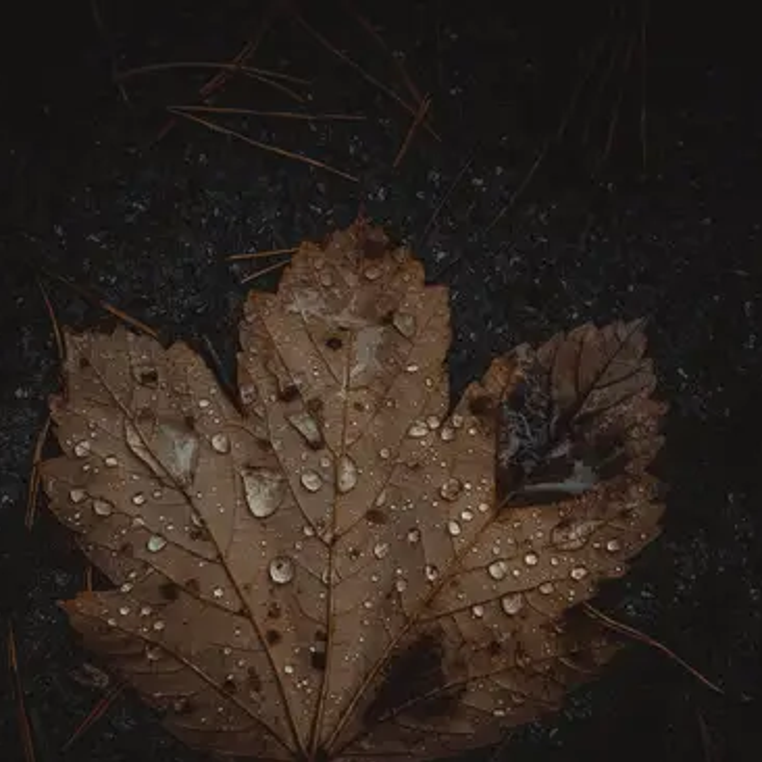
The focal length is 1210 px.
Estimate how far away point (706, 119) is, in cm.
26.4
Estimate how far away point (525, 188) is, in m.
0.262
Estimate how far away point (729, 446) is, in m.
0.262
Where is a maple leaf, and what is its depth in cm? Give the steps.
Position in the image: (350, 519)
Endpoints: (80, 536), (658, 498)
Size in the image = sqrt((658 - 80)**2 + (536 - 498)**2) = 579 px
Physical size ~ 10.0 cm
Depth = focal length * physical size / size in the image = 1210 * 10.0 / 579 = 20.9 cm
